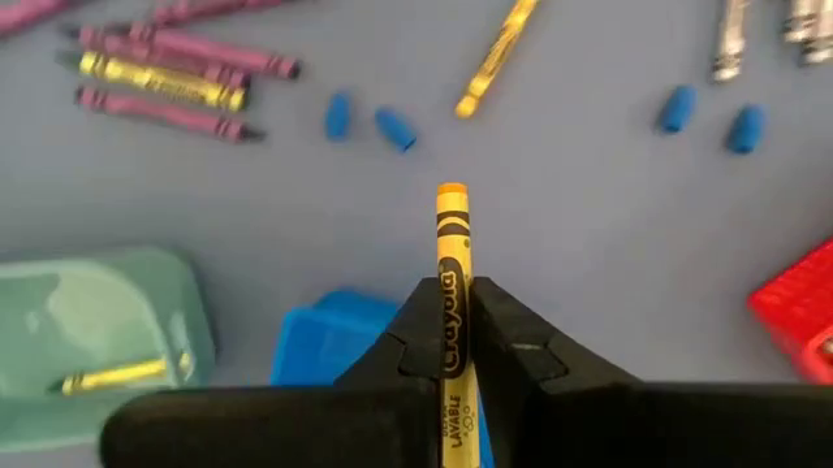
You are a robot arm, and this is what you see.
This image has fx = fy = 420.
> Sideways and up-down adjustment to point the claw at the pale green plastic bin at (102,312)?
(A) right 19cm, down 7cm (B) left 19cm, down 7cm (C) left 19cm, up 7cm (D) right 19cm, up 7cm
(B)
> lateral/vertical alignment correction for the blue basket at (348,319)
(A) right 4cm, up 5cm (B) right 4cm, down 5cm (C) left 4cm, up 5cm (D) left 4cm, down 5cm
(D)
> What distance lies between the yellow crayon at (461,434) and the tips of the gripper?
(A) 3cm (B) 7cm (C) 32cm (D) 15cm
(A)
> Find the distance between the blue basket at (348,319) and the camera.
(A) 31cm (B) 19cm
(B)
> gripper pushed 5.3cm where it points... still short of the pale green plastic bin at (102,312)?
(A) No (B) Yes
(B)
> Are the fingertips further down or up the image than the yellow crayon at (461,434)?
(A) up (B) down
(A)
